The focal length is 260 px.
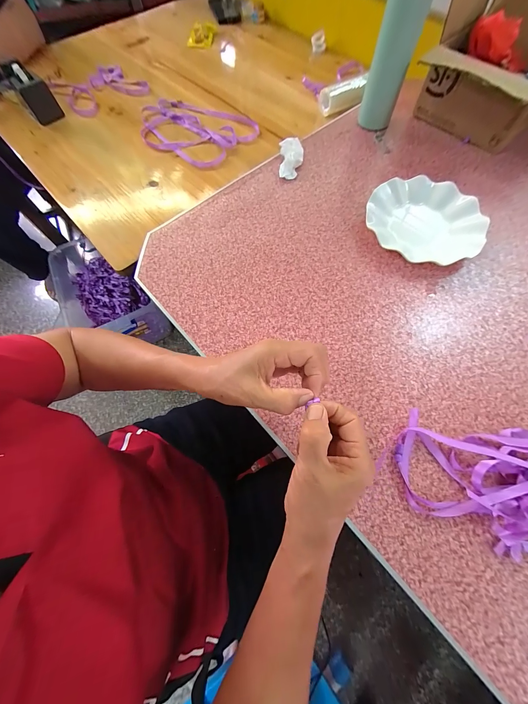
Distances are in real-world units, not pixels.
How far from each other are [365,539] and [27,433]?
1.143 feet

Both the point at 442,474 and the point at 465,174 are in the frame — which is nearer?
the point at 442,474

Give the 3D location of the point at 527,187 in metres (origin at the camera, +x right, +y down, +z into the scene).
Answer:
(0.474, -0.297, 0.472)

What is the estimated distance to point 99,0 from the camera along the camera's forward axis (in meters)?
1.458

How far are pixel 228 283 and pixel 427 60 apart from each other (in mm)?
523

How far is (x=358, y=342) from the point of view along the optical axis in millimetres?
371

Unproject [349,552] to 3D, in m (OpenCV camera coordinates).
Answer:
(0.288, 0.675, 0.881)

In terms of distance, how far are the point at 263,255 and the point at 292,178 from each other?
0.188m

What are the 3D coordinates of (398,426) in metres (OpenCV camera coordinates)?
(0.167, 0.093, 0.326)

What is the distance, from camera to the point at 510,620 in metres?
0.256

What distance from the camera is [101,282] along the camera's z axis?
105.7 cm

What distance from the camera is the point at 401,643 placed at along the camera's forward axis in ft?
2.602

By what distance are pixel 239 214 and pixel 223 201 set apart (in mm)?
42

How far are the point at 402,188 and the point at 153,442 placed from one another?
0.598 metres

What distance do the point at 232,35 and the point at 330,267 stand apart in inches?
36.13

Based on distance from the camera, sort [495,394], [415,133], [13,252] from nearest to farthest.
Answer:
[495,394], [415,133], [13,252]

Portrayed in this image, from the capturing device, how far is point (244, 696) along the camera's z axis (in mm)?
223

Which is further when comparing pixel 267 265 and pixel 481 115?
pixel 481 115

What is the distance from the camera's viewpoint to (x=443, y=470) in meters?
0.306

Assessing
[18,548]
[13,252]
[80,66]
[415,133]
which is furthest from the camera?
[13,252]

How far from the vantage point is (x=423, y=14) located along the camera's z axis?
0.405 meters

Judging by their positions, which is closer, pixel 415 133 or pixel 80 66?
pixel 415 133

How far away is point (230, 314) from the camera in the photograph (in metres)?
0.392
